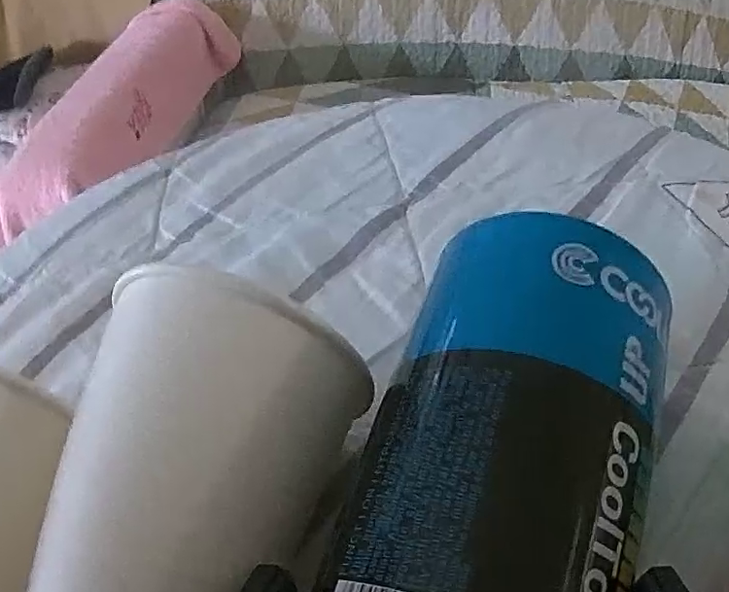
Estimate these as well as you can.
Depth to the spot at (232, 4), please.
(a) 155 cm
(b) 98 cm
b
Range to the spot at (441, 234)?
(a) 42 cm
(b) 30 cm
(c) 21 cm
c
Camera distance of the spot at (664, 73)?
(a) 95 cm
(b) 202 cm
a
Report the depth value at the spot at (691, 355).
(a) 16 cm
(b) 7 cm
a
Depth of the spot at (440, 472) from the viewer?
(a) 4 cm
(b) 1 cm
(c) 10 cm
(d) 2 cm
c
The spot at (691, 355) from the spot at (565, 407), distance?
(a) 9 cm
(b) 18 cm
a
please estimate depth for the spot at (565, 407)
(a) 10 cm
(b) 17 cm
a
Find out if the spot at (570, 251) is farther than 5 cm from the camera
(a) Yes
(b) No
a
